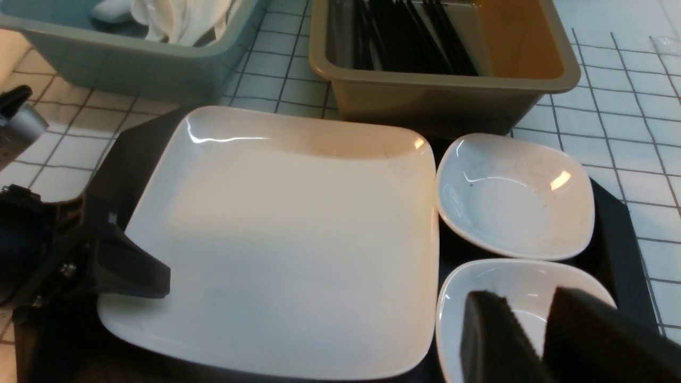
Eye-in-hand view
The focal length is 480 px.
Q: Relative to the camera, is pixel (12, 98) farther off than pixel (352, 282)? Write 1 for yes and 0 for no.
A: 0
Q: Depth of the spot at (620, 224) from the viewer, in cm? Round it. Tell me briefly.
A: The camera is 39 cm from the spot at (620, 224).
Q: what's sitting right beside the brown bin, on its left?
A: a blue-grey bin with white things in it is to the left of the brown bin.
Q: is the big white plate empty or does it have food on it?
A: empty
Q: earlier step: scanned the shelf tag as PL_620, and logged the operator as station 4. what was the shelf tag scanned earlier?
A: the shelf tag was PL_620.
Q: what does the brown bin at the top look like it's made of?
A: plastic
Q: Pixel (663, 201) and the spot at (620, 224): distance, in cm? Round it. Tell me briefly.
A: Best guess: 10 cm.
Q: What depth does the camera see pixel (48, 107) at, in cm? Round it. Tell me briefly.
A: Close to 48 cm.
